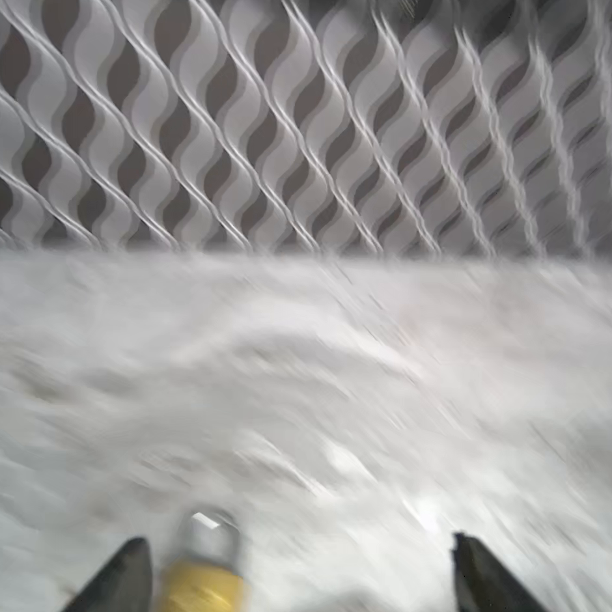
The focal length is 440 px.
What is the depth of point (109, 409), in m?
0.319
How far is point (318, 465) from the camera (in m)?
0.324
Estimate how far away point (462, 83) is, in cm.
44.7
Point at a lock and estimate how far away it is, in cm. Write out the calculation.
Pixel: (200, 599)
Endpoints: (165, 575), (243, 590)
Span in the image = sqrt((243 - 165)^2 + (590 - 575)^2) = 79 px
Real span: about 4.6 cm
Distance = focal length * real span / span in the image = 440 * 4.6 / 79 = 25.6 cm
